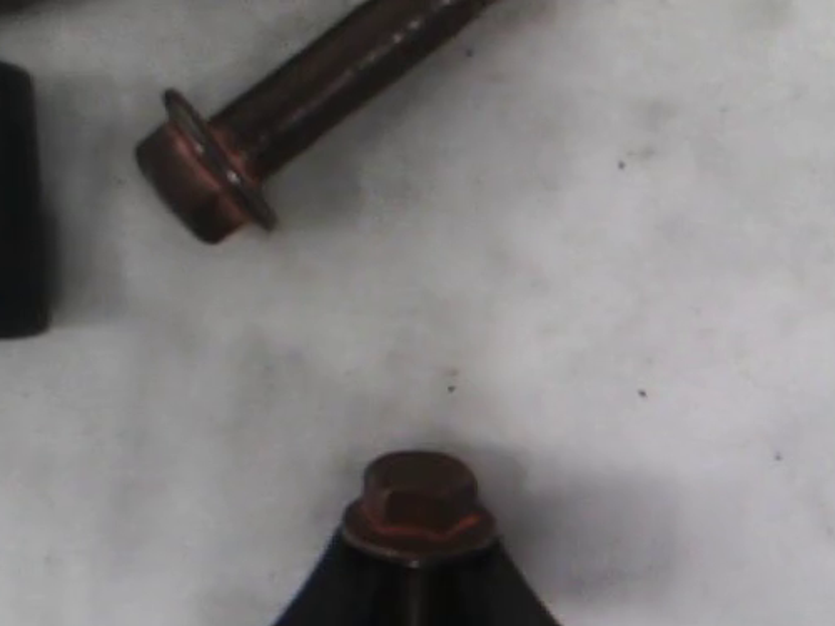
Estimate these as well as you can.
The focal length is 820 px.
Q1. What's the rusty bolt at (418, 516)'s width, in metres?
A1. ~0.018 metres

